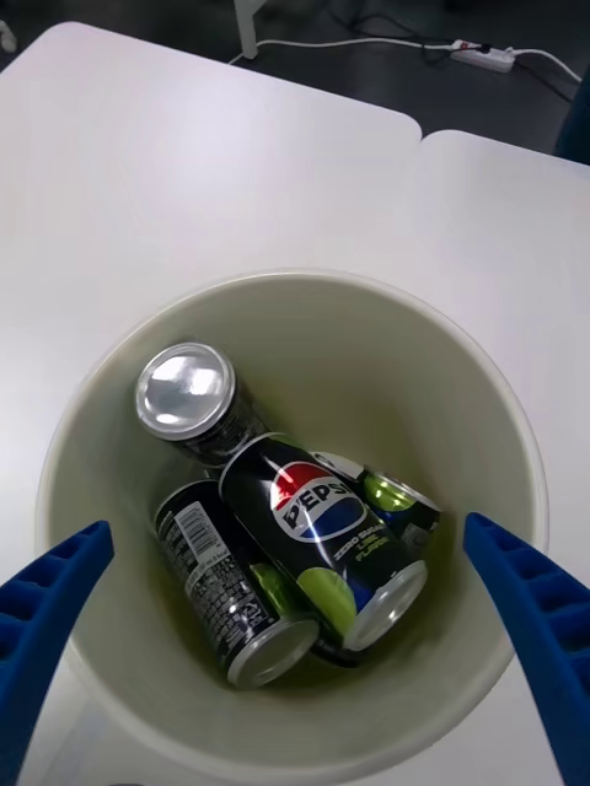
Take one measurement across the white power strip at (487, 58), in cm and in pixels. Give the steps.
Real size ~ 24.5 cm
Edges: (453, 52), (513, 63)
Size in pixels = sqrt((513 - 453)**2 + (63 - 52)**2) = 61 px
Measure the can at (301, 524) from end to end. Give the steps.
Real size ~ 11.0 cm
Edges: (234, 457), (396, 619)
Size in pixels = sqrt((396 - 234)**2 + (619 - 457)**2) = 229 px
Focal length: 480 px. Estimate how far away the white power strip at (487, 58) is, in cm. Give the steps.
Distance = focal length * real size / size in pixels = 480 * 24.5 / 61 = 192.8 cm
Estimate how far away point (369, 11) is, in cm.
214.1
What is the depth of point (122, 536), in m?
0.250
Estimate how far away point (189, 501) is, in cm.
27.5
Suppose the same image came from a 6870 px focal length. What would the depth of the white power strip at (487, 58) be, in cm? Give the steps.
Distance = focal length * real size / size in pixels = 6870 * 24.5 / 61 = 2759.3 cm
